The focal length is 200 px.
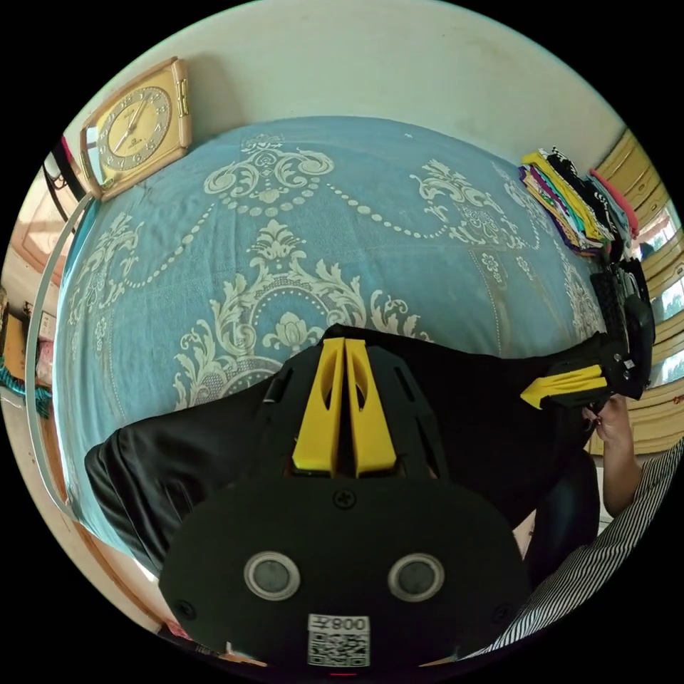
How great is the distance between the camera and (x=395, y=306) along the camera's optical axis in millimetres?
297

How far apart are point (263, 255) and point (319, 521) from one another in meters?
0.342

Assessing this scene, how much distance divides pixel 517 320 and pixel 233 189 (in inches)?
26.78

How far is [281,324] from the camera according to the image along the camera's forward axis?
0.271 meters

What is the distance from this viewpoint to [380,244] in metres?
0.320

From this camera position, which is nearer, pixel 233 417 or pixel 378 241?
pixel 233 417

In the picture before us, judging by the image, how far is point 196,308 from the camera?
259mm

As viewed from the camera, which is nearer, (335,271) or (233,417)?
(233,417)

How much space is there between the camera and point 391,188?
36.1 cm

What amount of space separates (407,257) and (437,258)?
64mm

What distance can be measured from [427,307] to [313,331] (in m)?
0.184

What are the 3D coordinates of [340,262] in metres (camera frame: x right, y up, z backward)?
(-0.007, 0.137, -0.302)

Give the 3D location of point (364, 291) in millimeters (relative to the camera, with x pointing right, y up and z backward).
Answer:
(29, 88, -296)

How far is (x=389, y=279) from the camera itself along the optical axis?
0.306 m

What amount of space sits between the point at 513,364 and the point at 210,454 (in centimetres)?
46.1

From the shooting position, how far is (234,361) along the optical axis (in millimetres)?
251

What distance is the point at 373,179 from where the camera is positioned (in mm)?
361

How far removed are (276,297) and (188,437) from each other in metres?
0.224

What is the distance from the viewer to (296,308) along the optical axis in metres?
0.278

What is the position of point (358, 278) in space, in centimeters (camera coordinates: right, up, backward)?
(2.1, 11.0, -30.0)

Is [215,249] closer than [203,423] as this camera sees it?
No
